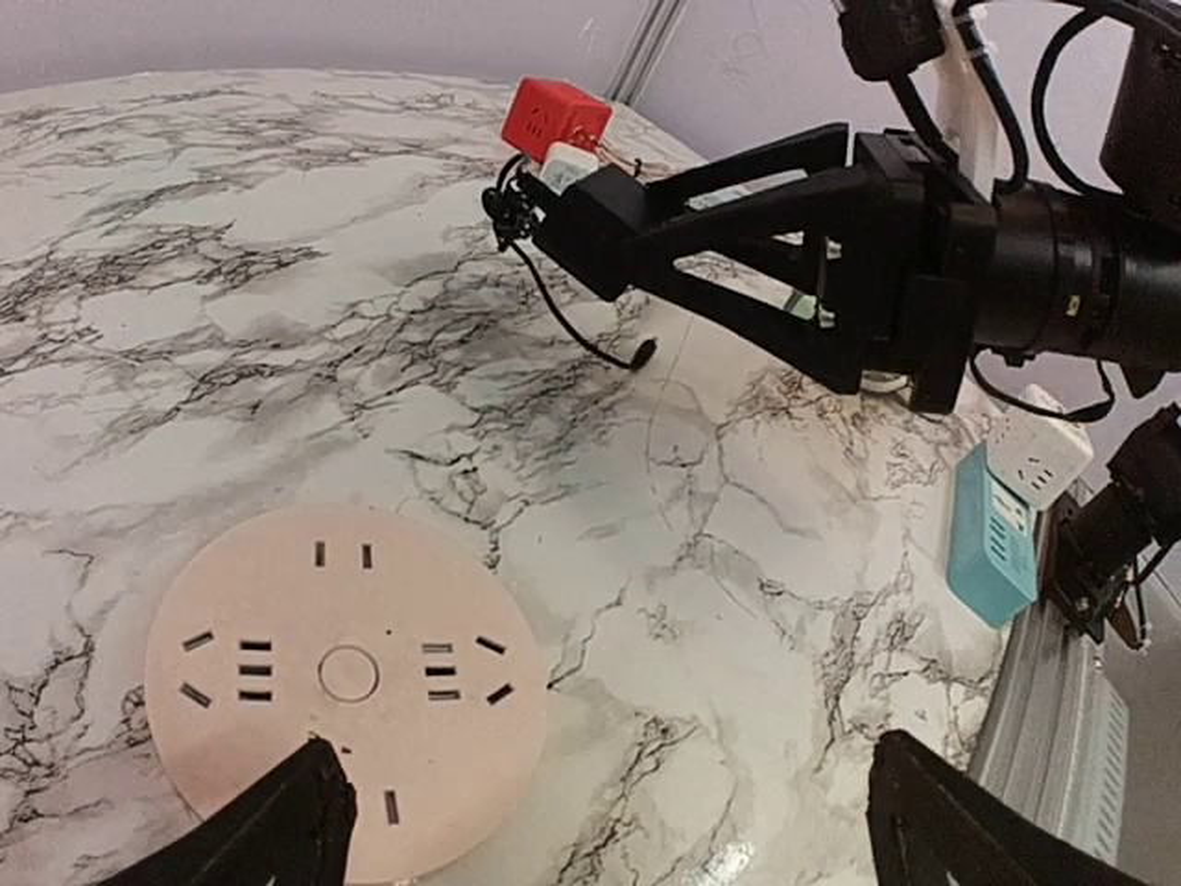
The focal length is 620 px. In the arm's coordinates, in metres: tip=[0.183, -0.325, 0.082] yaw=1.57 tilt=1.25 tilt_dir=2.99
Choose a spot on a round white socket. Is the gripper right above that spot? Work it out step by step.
Round white socket: pixel (345, 626)
Spot straight below the gripper: (490, 844)
Error right in the image ~ -0.048 m
Error up in the image ~ 0.042 m
Image right, in the arm's axes = (cos(yaw), sin(yaw)) = (cos(1.57), sin(1.57)) = (0.001, 1.000)
Image up, in the arm's axes = (-sin(yaw), cos(yaw)) = (-1.000, 0.001)
Move = error right * image right + error up * image up = -0.048 * (0.001, 1.000) + 0.042 * (-1.000, 0.001) = (-0.042, -0.048) m
Goal = tip + move = (0.183, -0.325) + (-0.042, -0.048) = (0.141, -0.373) m
Distance to move = sqrt((-0.042)**2 + (-0.048)**2) = 0.064 m
Lined up (within 0.02 m)? 0.064 >= 0.02, so no
